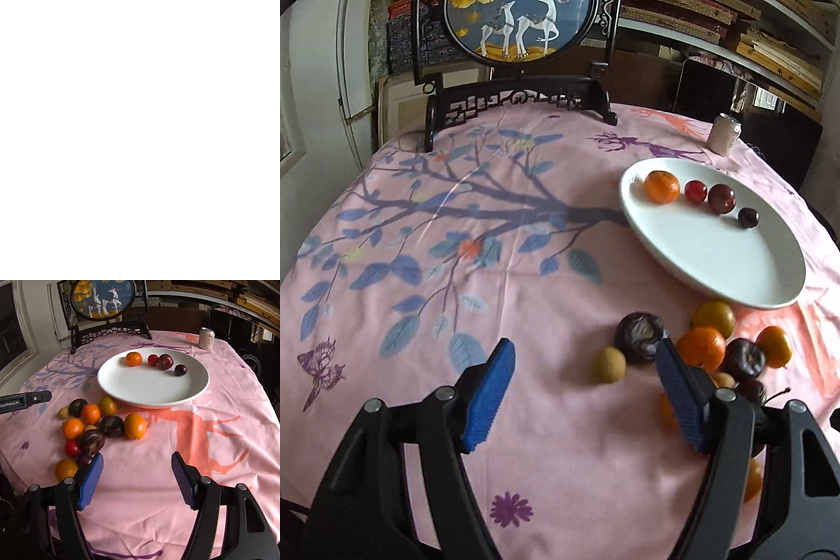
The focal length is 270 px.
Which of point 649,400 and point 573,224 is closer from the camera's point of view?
point 649,400

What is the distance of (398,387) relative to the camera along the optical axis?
15.9cm

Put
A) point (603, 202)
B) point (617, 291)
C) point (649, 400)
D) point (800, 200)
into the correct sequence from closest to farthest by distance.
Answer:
point (649, 400)
point (617, 291)
point (603, 202)
point (800, 200)

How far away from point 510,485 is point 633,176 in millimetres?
325

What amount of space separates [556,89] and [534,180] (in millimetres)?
302

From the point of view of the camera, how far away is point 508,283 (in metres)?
0.22

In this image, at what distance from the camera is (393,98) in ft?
2.99

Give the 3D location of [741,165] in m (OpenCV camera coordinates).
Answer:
(0.381, -0.246, 0.428)

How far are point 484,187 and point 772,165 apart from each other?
1.69 metres

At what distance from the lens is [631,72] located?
0.88m

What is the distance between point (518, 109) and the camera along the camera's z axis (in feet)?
1.65

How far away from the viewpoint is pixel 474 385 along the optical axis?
0.275 ft

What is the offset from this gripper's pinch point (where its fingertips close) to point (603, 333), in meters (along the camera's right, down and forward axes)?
(0.022, 0.011, 0.070)

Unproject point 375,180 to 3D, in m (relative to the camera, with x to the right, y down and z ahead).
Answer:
(-0.296, -0.152, 0.322)

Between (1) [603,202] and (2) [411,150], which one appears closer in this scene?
(1) [603,202]

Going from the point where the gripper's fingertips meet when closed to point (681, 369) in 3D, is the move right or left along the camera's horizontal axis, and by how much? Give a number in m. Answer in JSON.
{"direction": "right", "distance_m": 0.034}

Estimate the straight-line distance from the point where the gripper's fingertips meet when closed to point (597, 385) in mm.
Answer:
63

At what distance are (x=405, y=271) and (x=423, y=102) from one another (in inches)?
49.08

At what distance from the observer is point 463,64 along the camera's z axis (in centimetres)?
85.6

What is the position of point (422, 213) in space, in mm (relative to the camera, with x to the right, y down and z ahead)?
(-165, -77, 280)

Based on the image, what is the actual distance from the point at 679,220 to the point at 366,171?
48.4 centimetres

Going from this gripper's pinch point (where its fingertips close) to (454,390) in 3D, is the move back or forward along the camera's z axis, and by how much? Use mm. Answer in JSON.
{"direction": "back", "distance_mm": 52}

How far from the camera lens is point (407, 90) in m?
0.90

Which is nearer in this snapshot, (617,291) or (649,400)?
(649,400)

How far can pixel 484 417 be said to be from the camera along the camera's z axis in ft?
0.26

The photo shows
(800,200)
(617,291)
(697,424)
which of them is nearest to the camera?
(697,424)

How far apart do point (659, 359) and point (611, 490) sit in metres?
0.10
